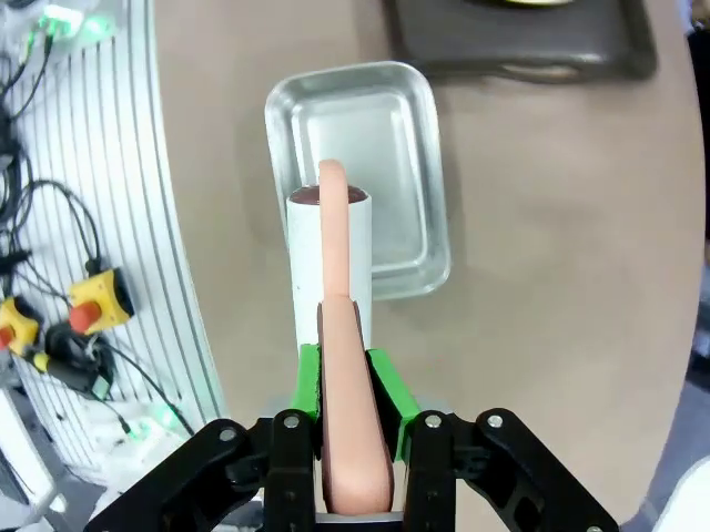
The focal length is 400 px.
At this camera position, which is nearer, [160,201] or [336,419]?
[336,419]

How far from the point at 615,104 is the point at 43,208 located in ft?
2.60

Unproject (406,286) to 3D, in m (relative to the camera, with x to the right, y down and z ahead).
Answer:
(0.042, 0.011, 0.329)

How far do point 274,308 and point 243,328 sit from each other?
0.04 meters

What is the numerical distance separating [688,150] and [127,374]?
2.797ft

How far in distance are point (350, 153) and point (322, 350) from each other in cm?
22.5

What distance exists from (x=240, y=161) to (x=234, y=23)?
137mm

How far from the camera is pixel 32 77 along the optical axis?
44.9 centimetres

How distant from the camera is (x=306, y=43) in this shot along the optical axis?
0.32 metres

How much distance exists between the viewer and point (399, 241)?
0.35m

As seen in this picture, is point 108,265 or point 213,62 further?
point 108,265

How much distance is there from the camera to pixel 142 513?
68 mm

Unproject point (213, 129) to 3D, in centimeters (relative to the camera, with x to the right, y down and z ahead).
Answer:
(-13.3, -13.4, 34.3)

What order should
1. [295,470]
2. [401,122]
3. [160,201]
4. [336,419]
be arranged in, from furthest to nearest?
[160,201], [401,122], [336,419], [295,470]

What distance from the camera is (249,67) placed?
0.33 metres

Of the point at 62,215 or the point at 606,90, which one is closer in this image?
the point at 606,90

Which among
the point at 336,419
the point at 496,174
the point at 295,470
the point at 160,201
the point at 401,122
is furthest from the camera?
the point at 160,201

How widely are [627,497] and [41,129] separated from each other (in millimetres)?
1107

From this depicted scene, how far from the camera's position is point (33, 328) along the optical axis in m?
0.53

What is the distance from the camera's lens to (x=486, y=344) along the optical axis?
39.2cm

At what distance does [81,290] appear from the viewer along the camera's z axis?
480mm

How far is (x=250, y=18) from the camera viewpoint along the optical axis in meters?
0.32

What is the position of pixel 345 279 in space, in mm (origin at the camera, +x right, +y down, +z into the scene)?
(-4, 3, 168)
